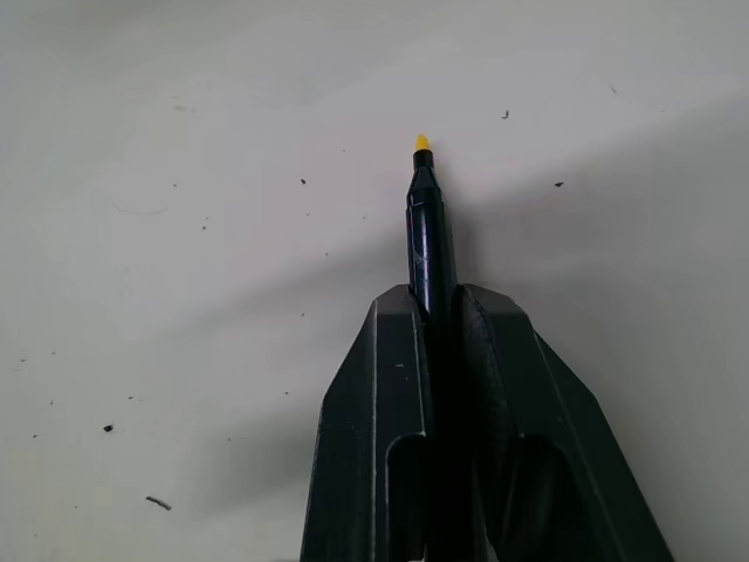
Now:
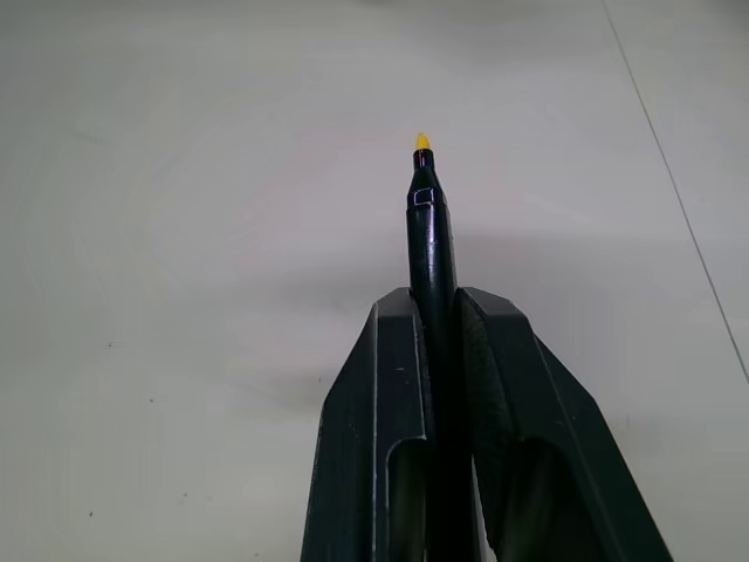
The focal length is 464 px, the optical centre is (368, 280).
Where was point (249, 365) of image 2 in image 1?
[106, 201]
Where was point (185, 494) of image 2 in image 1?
[49, 355]
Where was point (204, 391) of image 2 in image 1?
[55, 245]
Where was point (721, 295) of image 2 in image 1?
out of view
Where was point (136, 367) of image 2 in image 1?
out of view
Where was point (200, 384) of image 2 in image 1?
[50, 240]
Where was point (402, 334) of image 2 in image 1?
on the gripper
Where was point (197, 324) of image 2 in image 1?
[35, 186]
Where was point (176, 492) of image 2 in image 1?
[37, 357]
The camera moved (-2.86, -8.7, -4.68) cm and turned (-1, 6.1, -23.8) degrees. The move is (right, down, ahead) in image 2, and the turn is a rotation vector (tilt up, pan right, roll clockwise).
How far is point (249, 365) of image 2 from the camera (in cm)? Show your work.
In image 1: (106, 201)
Lens distortion: small
Without the rotation = (106, 201) rotated by (1, -6.1, 23.8) degrees = (98, 71)
Parallax in y = 71 − 365 = -294 px
Pixels from centre = 71 − 280 = -209 px
Depth = (focal length × move down − pixels from centre × move ahead) / parallax = (464 × (-8.7) − (-209) × (-4.68)) / (-294) = (-4036.8 − 978.12) / (-294) = -5014.92 / (-294) = 17.1 cm
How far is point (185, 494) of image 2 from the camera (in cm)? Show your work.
In image 1: (49, 355)
Lens distortion: small
Without the rotation = (49, 355) rotated by (1, -6.1, 23.8) degrees = (-30, 196)
Parallax in y = 196 − 494 = -298 px
Pixels from centre = 196 − 280 = -84 px
Depth = (focal length × move down − pixels from centre × move ahead) / parallax = (464 × (-8.7) − (-84) × (-4.68)) / (-298) = (-4036.8 − 393.12) / (-298) = -4429.92 / (-298) = 14.9 cm
